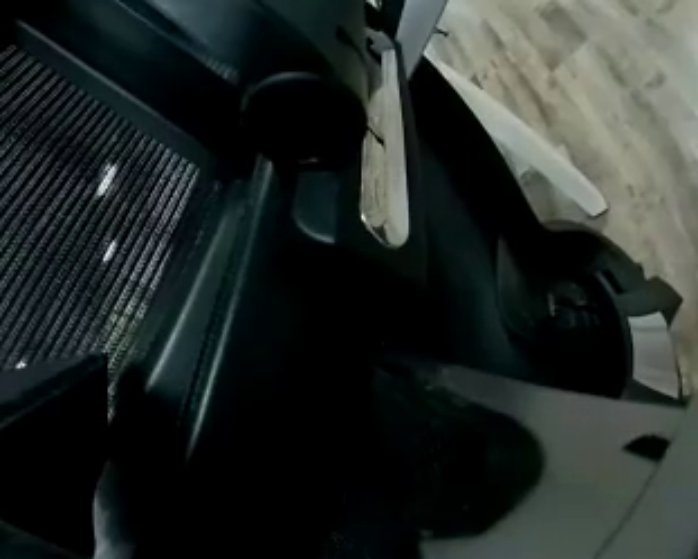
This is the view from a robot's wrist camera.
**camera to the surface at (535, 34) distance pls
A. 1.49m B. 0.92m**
A.

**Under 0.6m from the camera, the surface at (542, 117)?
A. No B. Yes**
A.

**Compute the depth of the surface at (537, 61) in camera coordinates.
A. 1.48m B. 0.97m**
A.

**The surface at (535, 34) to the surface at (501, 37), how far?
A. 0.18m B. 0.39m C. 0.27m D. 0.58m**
C.

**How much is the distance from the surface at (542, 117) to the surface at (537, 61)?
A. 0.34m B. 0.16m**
A.

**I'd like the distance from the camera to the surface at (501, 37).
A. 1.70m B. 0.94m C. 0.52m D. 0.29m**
A.

